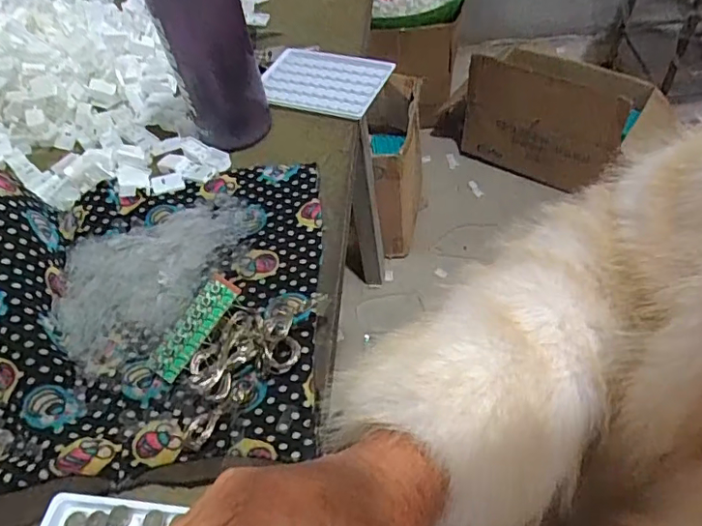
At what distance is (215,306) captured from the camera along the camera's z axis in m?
0.364

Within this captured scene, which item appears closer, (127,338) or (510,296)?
(510,296)

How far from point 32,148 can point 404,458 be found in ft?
1.723

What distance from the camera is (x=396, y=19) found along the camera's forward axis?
1.448 meters

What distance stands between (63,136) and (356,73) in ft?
1.017

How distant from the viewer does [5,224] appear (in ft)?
1.296

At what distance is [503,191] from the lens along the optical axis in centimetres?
148.5

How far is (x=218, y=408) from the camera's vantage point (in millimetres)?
334

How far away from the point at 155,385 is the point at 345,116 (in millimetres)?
307

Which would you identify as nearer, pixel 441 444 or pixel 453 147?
pixel 441 444

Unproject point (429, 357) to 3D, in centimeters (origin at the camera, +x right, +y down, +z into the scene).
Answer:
(3.8, 4.5, 26.1)

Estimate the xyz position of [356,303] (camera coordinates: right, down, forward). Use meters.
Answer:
(0.012, 0.091, 1.239)

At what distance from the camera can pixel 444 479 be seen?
23.0 cm

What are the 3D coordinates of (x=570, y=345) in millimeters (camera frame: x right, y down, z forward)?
(108, 41, 268)

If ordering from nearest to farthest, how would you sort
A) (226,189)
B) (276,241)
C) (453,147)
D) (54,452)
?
(54,452) < (276,241) < (226,189) < (453,147)

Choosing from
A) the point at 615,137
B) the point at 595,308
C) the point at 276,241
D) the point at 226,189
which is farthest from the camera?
the point at 615,137

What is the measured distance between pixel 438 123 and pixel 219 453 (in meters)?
1.388

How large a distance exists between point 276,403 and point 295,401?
0.012 m

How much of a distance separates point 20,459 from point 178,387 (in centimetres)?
9.9

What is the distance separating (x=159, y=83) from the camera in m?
0.584

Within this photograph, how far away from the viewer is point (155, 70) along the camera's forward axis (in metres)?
0.590

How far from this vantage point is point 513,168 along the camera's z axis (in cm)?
141.0

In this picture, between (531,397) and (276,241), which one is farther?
(276,241)
